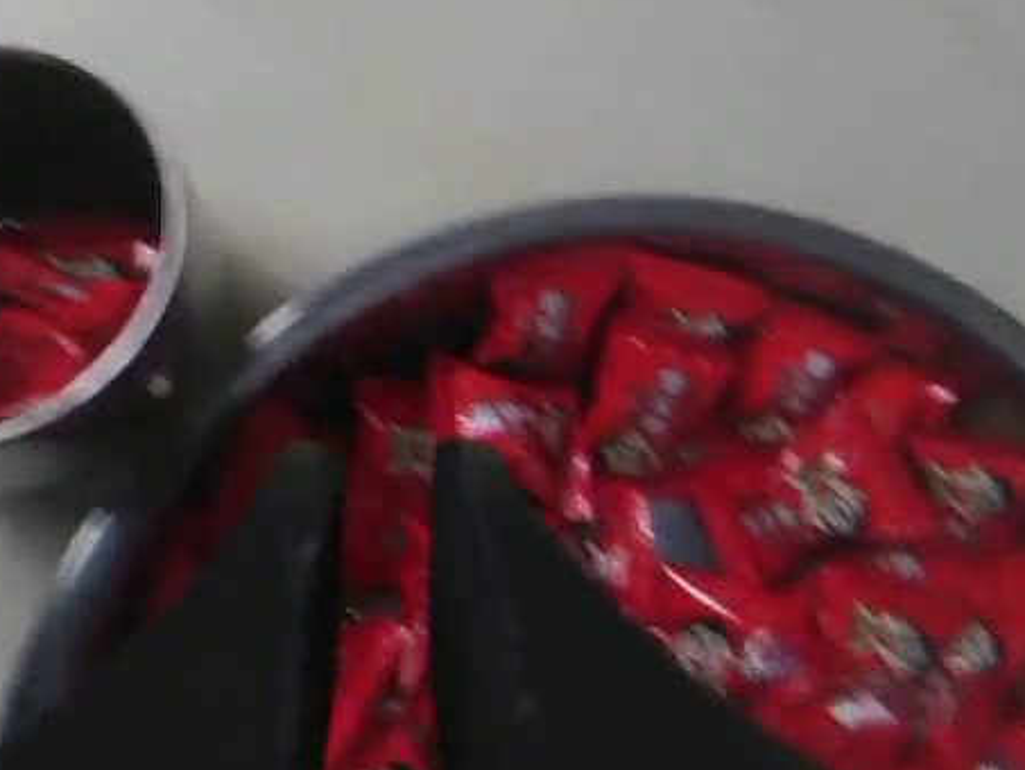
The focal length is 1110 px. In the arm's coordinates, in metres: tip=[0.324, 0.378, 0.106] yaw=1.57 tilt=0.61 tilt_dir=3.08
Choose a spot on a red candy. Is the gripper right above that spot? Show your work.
Red candy: pixel (548, 295)
Going straight down, the gripper lands at: (358, 513)
Gap right in the image ≈ 0.036 m
Gap up in the image ≈ 0.043 m
Image right, in the arm's axes = (cos(yaw), sin(yaw)) = (cos(1.57), sin(1.57)) = (0.001, 1.000)
Image up, in the arm's axes = (-sin(yaw), cos(yaw)) = (-1.000, 0.001)
Move = gap right × image right + gap up × image up = 0.036 × (0.001, 1.000) + 0.043 × (-1.000, 0.001) = (-0.043, 0.036) m
Target = tip + move = (0.324, 0.378) + (-0.043, 0.036) = (0.281, 0.414) m
Distance to move = √((-0.043)² + 0.036²) = 0.056 m
Lined up (within 0.02 m)? 0.056 ≥ 0.02, so no
